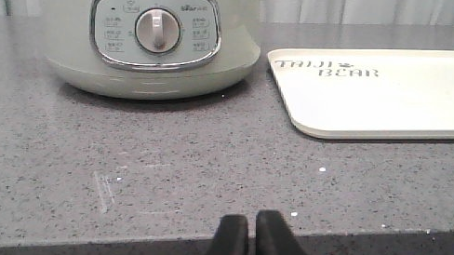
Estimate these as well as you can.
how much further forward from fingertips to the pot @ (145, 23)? 321 millimeters.
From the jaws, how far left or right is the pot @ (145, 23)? Left by 87 millimeters.
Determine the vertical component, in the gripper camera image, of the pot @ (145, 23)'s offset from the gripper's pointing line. Up by 6 millimeters.
